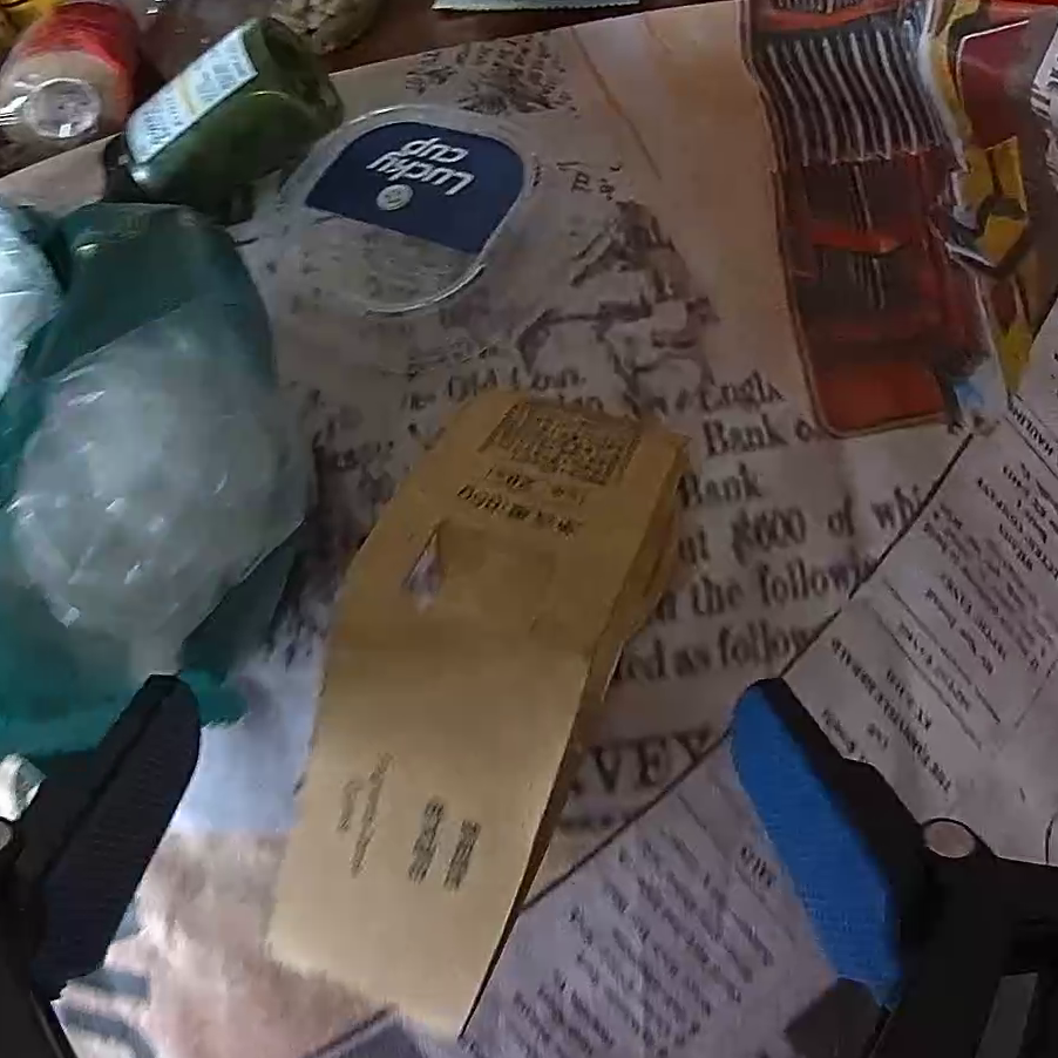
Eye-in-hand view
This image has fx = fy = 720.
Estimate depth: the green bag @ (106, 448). Around 10.7 cm
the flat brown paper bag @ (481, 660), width Around 3.9 cm
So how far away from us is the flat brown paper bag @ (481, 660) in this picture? Around 10.0 cm
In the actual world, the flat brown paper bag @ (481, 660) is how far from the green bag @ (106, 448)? Around 6.8 cm
